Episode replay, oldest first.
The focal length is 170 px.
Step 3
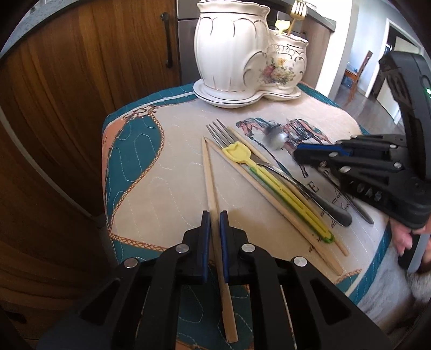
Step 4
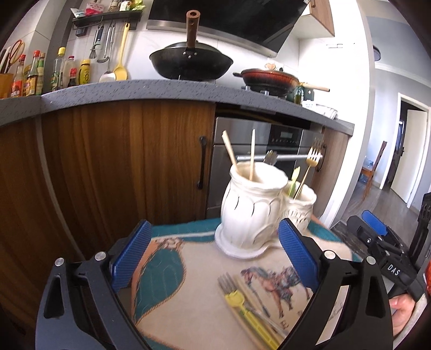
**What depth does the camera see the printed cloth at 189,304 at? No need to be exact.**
177 mm

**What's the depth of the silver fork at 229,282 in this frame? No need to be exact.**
218 mm

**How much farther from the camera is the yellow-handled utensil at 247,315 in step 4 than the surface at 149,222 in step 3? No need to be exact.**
37 mm

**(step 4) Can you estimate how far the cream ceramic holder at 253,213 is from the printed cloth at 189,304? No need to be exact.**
159 mm

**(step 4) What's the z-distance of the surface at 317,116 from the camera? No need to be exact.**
556 mm

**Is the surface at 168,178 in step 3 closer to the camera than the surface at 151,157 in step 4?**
yes

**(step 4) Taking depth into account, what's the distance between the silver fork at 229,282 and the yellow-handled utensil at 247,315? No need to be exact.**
65 mm

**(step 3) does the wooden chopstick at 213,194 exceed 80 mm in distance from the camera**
yes

